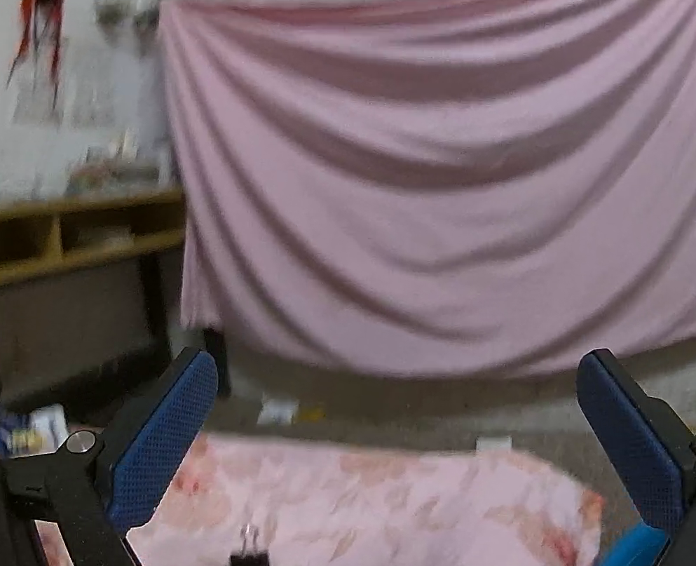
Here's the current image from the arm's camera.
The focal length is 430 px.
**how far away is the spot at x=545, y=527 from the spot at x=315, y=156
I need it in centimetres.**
The distance separating the spot at x=315, y=156 and the spot at x=545, y=527 is roughly 97.6 centimetres.

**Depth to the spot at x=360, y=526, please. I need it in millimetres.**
Measured from the camera, the spot at x=360, y=526 is 256 millimetres away.

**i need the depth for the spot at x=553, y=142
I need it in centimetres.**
The range from the camera to the spot at x=553, y=142 is 83.3 centimetres.

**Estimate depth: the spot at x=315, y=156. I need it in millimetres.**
In this image, the depth of the spot at x=315, y=156 is roughly 1055 millimetres.

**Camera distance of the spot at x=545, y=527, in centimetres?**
The camera sees the spot at x=545, y=527 at a depth of 23.8 centimetres.

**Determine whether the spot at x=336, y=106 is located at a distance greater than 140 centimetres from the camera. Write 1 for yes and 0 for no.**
0

